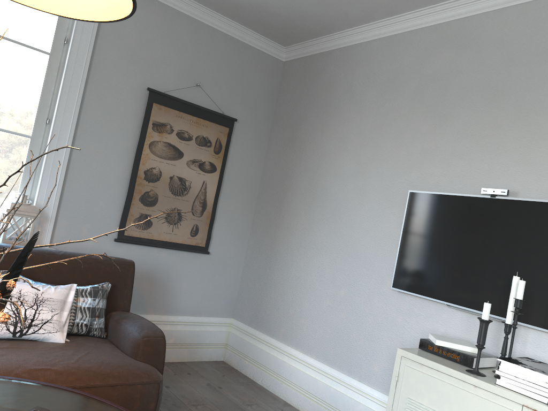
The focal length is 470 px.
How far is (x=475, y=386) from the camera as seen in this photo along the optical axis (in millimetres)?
1894

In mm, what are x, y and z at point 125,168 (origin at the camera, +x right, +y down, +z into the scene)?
(-1070, -246, 3420)

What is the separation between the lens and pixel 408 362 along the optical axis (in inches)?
84.2

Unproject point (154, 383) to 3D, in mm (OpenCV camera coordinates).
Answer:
(-574, 869, 2277)

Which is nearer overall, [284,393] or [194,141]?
[284,393]

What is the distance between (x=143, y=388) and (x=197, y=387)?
3.80ft

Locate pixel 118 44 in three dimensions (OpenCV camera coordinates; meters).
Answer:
(-1.09, -1.10, 3.32)

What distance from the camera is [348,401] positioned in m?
2.94

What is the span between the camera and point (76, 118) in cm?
315

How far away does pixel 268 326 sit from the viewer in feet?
12.2

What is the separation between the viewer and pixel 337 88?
11.8 feet

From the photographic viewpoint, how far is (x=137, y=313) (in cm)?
356

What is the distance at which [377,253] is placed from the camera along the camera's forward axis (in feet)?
9.95

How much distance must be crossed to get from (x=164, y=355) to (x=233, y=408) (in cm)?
86

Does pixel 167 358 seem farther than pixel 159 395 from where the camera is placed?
Yes

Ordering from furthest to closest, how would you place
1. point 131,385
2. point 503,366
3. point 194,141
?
point 194,141
point 131,385
point 503,366

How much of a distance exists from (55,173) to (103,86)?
68 cm

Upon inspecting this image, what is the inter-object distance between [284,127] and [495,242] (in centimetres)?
209

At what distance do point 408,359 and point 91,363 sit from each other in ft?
4.70

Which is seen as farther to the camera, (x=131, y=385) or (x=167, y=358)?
(x=167, y=358)

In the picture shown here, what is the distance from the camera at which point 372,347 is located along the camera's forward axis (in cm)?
293

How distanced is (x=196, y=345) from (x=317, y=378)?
1141 millimetres

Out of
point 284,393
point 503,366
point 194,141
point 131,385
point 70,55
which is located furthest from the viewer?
point 194,141
